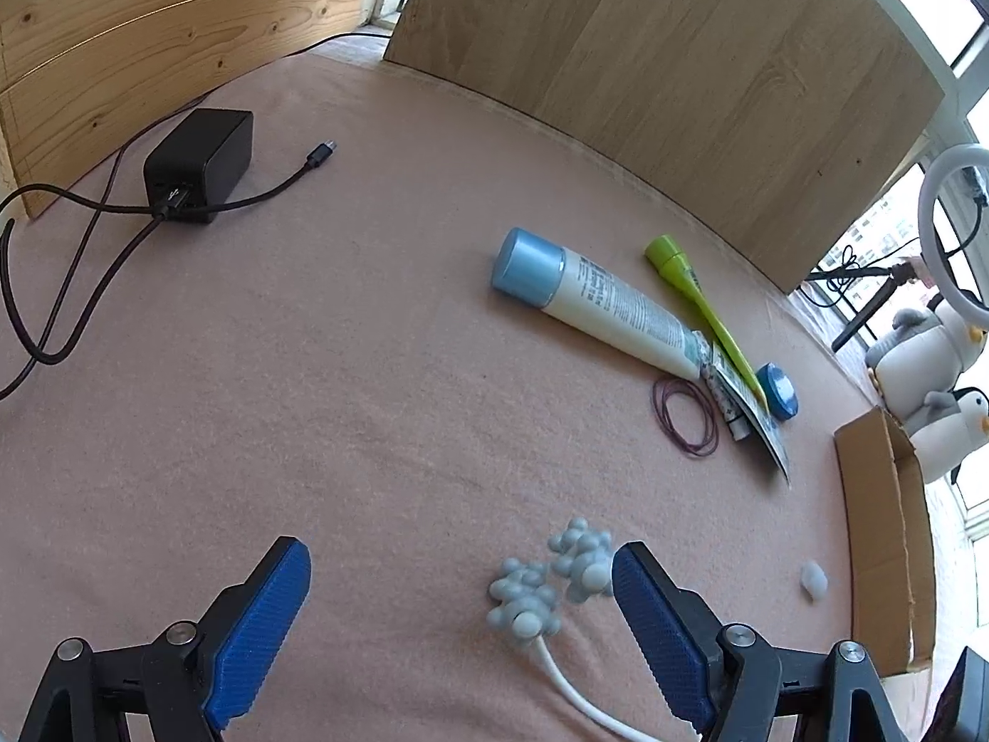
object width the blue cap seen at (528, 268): 34 millimeters
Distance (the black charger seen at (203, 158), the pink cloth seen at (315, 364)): 117 millimeters
